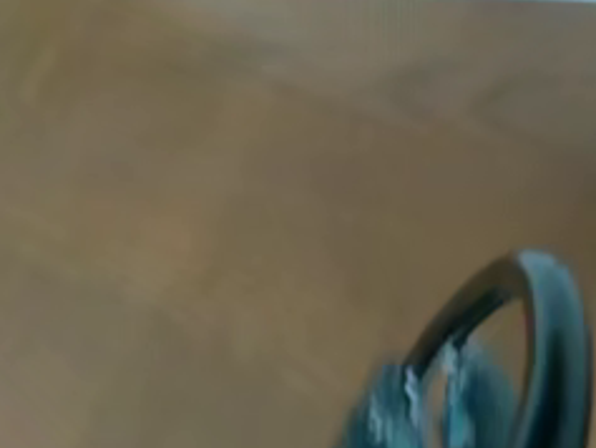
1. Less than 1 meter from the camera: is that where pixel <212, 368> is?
yep
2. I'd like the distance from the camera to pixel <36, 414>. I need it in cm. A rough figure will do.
Looks like 78 centimeters.
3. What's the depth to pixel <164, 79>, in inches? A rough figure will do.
Around 34 inches.
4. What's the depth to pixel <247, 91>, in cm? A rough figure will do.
It's about 79 centimeters away.
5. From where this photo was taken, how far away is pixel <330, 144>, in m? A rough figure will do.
Somewhere near 0.70 meters.
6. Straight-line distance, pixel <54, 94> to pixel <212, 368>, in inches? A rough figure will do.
~18 inches
